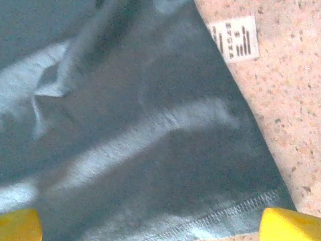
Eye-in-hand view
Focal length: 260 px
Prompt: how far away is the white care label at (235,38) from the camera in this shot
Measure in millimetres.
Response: 175 mm

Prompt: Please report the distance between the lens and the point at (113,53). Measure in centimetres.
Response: 20.0 cm

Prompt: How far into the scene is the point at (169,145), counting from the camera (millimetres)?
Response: 182 mm

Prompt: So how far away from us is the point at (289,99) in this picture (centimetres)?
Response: 16.4 cm

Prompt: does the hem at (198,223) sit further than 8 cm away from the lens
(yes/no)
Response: yes

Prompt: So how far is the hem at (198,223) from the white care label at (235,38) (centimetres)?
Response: 12.4 cm

